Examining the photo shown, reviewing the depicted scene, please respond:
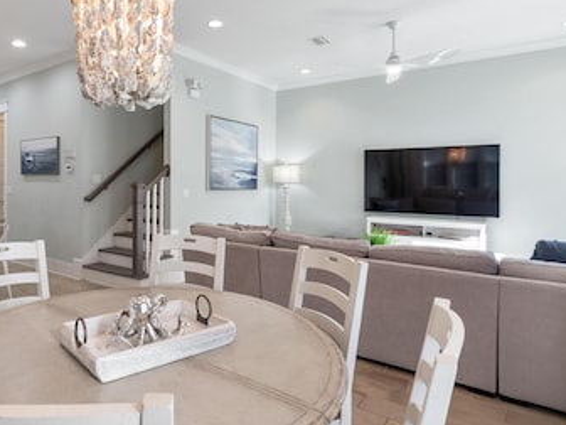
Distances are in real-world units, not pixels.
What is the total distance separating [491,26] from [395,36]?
3.03ft

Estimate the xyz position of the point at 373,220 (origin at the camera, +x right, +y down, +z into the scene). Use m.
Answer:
(1.18, 0.07, 6.23)

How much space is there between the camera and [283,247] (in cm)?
328

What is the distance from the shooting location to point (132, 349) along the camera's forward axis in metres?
1.07

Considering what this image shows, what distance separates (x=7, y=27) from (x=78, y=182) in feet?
6.14

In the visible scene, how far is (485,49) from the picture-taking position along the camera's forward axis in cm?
548

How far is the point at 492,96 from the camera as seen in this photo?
5.58 meters

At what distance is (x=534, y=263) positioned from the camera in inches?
106

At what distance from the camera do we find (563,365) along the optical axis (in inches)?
100

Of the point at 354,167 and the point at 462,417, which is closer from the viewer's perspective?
the point at 462,417

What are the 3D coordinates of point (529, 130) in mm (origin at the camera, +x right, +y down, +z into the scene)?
(2778, -986, 5425)

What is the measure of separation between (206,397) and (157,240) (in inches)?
50.9

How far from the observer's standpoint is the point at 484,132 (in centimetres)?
565

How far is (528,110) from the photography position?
214 inches

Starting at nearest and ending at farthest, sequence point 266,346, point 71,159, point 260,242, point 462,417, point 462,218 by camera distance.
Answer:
point 266,346
point 462,417
point 260,242
point 71,159
point 462,218

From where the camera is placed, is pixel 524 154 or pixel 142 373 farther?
pixel 524 154

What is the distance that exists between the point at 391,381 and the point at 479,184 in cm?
355

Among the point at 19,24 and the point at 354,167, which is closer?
the point at 19,24

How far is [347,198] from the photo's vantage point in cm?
647

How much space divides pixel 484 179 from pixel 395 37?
208cm

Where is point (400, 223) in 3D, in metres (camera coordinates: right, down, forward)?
(1.48, 0.11, 6.05)

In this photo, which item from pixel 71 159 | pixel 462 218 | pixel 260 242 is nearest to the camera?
pixel 260 242

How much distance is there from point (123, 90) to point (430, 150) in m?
5.05
